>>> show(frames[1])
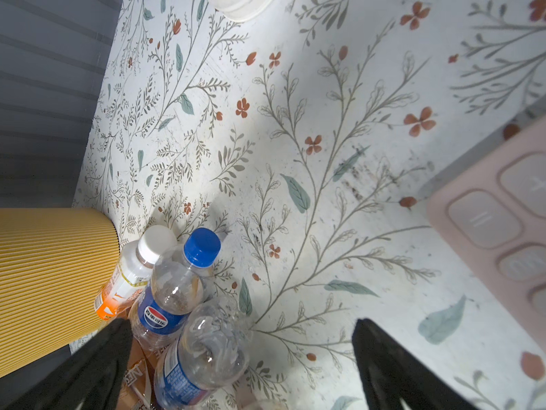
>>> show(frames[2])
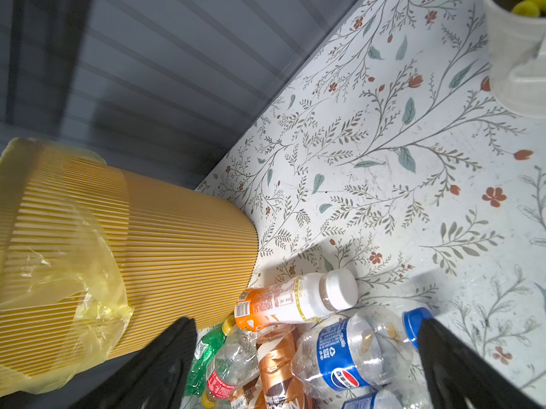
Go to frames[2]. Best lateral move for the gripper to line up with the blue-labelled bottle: right.
